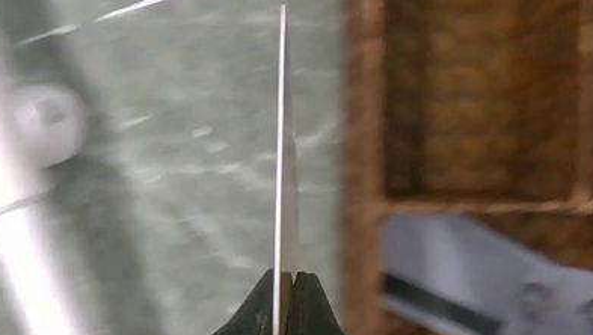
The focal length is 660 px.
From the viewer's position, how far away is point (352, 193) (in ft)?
1.057

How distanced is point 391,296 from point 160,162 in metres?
0.141

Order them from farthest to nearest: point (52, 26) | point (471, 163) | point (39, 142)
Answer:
point (471, 163), point (52, 26), point (39, 142)

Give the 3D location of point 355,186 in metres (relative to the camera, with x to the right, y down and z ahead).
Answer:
(0.028, 0.009, 0.304)

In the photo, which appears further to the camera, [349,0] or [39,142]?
[349,0]

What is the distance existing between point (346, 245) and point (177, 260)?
0.088 metres

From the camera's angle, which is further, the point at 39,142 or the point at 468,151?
the point at 468,151

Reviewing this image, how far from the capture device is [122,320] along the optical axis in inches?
13.33

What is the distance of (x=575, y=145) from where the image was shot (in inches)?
11.14

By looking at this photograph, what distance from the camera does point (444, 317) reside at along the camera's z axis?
352 millimetres

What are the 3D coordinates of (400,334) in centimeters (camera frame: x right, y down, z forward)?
(5.7, 9.1, 35.1)

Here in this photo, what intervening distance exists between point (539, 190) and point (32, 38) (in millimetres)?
261

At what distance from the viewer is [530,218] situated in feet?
1.164

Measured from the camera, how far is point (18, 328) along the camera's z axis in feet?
1.095

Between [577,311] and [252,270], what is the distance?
0.183 meters

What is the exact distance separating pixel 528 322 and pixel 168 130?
0.221 m

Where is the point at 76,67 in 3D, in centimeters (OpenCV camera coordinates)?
(-10.9, -5.0, 33.2)

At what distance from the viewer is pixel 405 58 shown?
1.137 feet

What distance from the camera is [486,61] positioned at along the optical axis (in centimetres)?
35.1

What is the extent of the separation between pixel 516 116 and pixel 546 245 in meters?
0.073

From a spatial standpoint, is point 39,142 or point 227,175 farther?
point 227,175

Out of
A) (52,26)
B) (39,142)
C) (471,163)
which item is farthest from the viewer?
(471,163)

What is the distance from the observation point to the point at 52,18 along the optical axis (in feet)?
1.082
